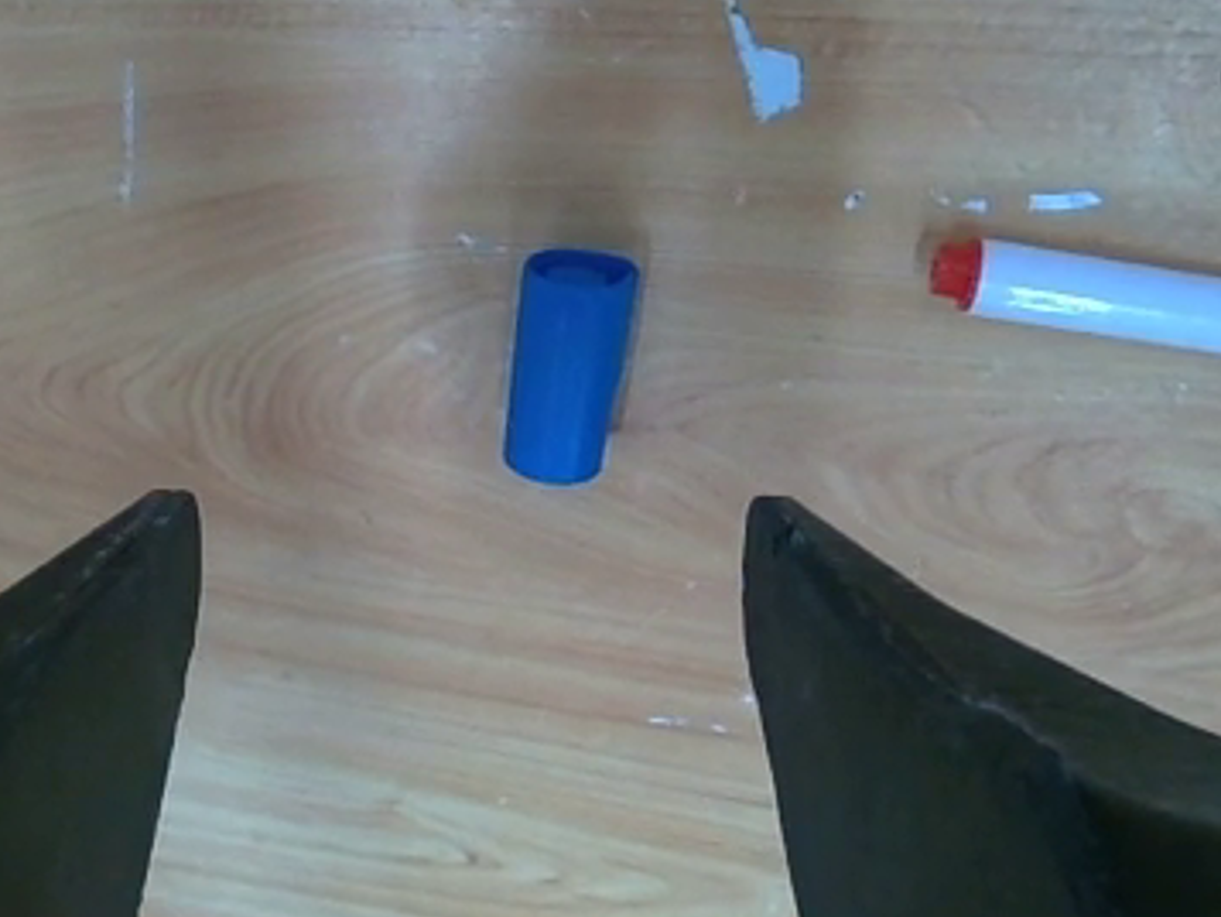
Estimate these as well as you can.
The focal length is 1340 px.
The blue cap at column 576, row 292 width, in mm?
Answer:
Approximately 15 millimetres.
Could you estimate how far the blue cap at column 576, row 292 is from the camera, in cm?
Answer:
Approximately 17.9 centimetres.
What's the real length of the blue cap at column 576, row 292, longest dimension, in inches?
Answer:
Approximately 1.3 inches.
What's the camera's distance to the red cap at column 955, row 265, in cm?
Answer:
Approximately 17.2 centimetres.
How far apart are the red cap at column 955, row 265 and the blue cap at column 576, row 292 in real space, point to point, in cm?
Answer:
Approximately 4.9 centimetres.
